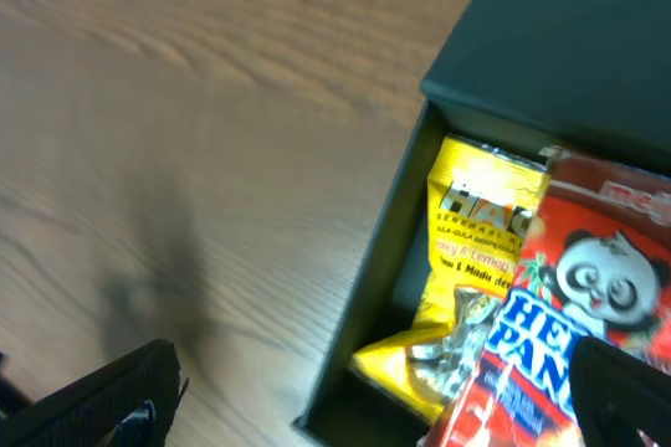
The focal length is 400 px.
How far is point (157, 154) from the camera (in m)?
0.349
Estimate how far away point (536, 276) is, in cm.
14.7
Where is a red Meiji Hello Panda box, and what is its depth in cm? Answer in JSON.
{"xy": [641, 237], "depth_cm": 13.5}
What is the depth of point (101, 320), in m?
0.380
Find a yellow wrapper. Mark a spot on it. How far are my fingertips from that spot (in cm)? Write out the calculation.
Where the fingertips would meet: pixel (368, 369), depth ≈ 9.5 cm
Yellow wrapper: pixel (487, 186), depth ≈ 21.3 cm
Forward = object depth - fingertip depth = 21.3 - 9.5 = 11.8 cm
Right of the fingertips ≈ 6.3 cm
Down from the fingertips ≈ -5.3 cm
Straight-line distance = sqrt(forward^2 + right^2 + down^2) = sqrt(11.8^2 + 6.3^2 + (-5.3)^2) = 14.4 cm
